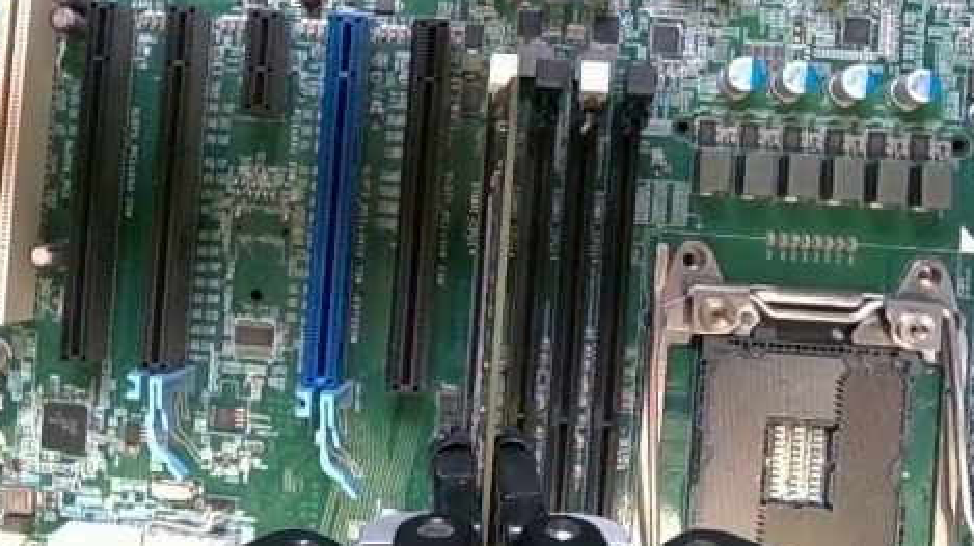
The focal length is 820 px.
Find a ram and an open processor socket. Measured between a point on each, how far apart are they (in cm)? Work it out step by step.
Ram: pixel (493, 248), depth ≈ 20.2 cm
Open processor socket: pixel (800, 434), depth ≈ 19.5 cm
Gap in the image plane ≈ 8.6 cm
Depth gap = 20.2 - 19.5 = 0.7 cm
Distance = √(gap in the image plane² + depth gap²) = √(8.6² + 0.7²) = 8.6 cm
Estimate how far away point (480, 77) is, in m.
0.204
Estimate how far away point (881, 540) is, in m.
0.194
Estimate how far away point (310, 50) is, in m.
0.207
